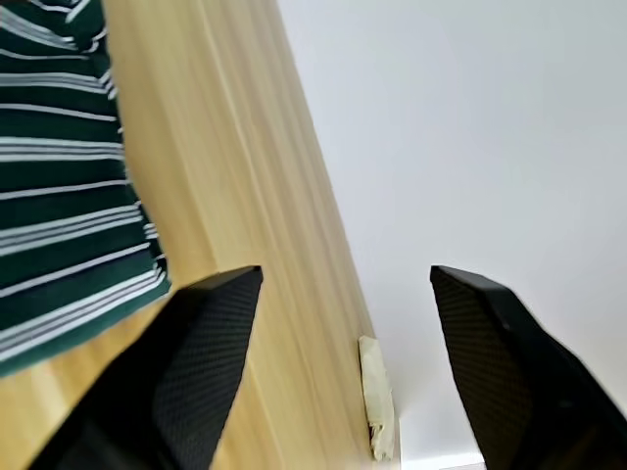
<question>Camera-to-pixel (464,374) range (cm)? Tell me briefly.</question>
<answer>Pixel (464,374) appears at a camera distance of 7.7 centimeters.</answer>
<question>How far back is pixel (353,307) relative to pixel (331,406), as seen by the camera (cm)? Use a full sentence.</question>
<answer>Taking pixel (331,406) as the reference, pixel (353,307) is farther away by 20.5 centimeters.</answer>
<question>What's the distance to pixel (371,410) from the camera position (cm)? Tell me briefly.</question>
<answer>Judging by eye, pixel (371,410) is 53.7 centimeters from the camera.</answer>
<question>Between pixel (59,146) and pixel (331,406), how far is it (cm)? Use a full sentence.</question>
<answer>Measured in 3D, the distance from pixel (331,406) to pixel (59,146) is 39.3 centimeters.</answer>
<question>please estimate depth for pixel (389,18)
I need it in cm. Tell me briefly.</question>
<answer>The z-distance from the camera to pixel (389,18) is 54.1 centimeters.</answer>
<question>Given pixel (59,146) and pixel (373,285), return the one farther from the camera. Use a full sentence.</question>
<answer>Between pixel (59,146) and pixel (373,285), the more distant from the lens is pixel (373,285).</answer>
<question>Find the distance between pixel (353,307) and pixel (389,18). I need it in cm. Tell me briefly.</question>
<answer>The estimated distance from pixel (389,18) to pixel (353,307) is 54.7 centimeters.</answer>
